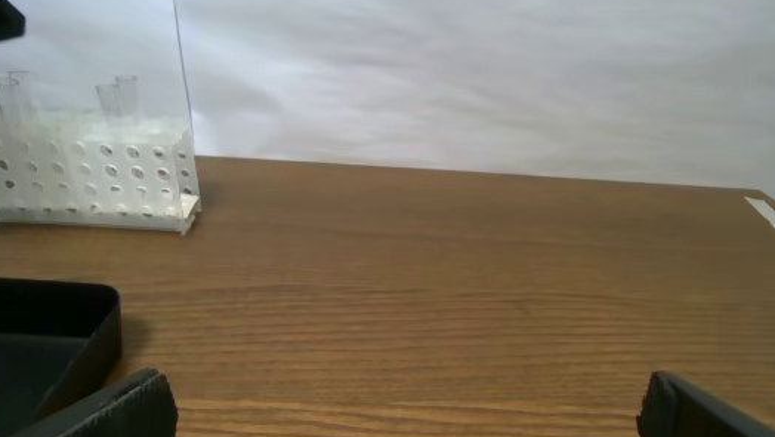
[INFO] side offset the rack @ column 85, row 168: left: 28.4 cm
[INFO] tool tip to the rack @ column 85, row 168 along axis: 32.2 cm
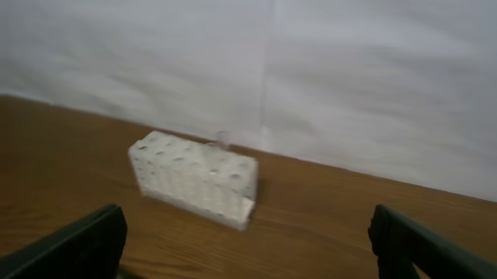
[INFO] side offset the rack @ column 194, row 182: left: 7.6 cm
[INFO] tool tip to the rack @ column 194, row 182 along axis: 20.6 cm
